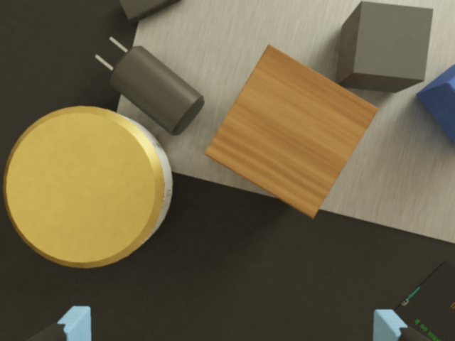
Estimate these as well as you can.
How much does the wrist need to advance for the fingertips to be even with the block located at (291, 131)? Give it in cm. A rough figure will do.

4 cm

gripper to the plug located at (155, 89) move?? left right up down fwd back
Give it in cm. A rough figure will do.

4 cm left / 9 cm up / 7 cm forward

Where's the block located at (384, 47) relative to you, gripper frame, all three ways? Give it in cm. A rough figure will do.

8 cm right / 11 cm up / 7 cm forward

